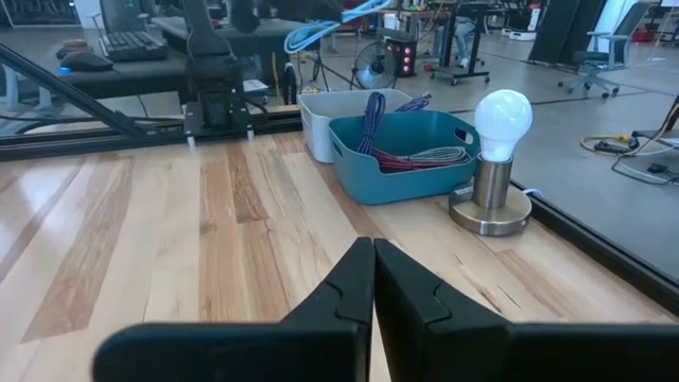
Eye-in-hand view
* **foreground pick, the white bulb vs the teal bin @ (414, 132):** The white bulb
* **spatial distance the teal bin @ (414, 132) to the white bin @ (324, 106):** 18.1 cm
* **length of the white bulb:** 7.6 cm
